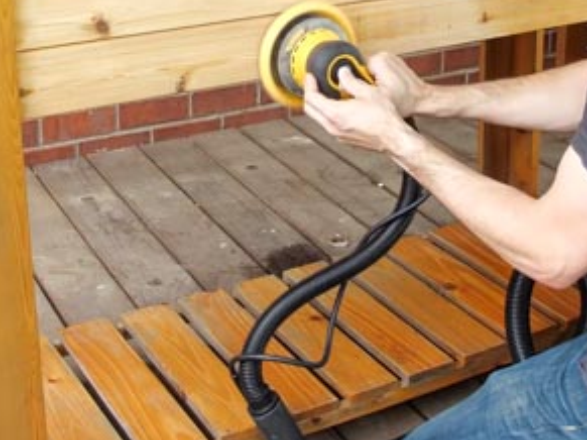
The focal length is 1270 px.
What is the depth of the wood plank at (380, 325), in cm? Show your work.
Opposite edges: (293, 268), (431, 375)
True size ≈ 33.9 cm
Size in pixels = √((431 − 293)² + (375 − 268)²) = 175 px
Distance = focal length × true size / size in pixels = 1270 × 33.9 / 175 = 246.0 cm
